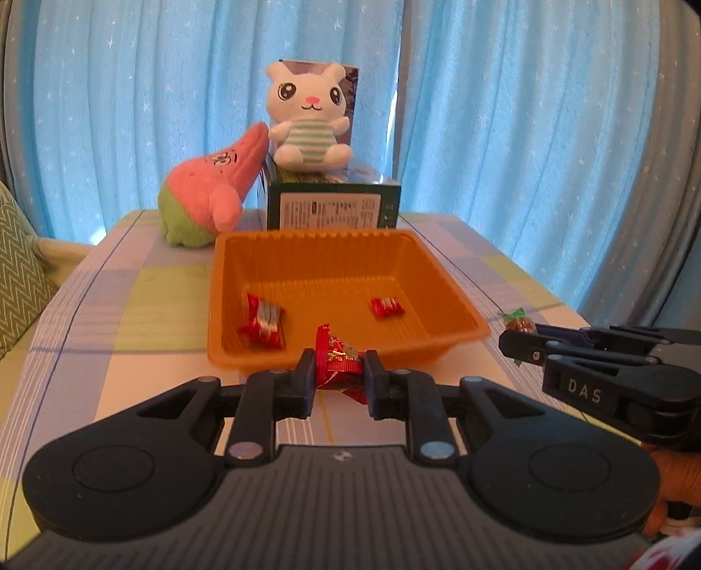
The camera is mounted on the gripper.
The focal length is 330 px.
the depth at the spot at x=284, y=219? I need it in centimeters. Number only.
45.5
Please tell me the depth of the spot at x=235, y=190 as seen from the camera. I need it in centimeters. Number only.
48.3
What's the front-to-back distance from the spot at x=586, y=332 to the spot at x=147, y=217, relative to the camera? I need it in centimeters. Number only.
41.8
